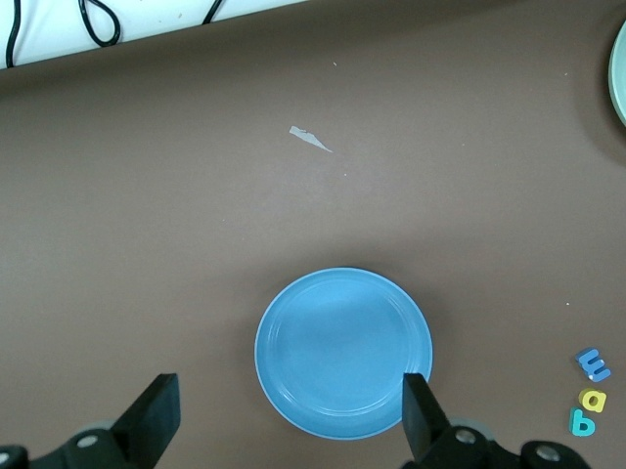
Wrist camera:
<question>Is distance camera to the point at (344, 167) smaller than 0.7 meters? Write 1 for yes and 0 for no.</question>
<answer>1</answer>
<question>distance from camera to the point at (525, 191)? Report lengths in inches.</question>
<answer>16.9 inches</answer>
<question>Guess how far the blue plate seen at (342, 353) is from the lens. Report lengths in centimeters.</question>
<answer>44.1 centimeters</answer>
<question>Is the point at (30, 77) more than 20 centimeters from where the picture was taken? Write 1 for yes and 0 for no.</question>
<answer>1</answer>
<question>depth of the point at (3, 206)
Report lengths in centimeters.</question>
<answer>44.9 centimeters</answer>
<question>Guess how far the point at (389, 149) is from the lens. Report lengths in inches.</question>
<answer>17.0 inches</answer>
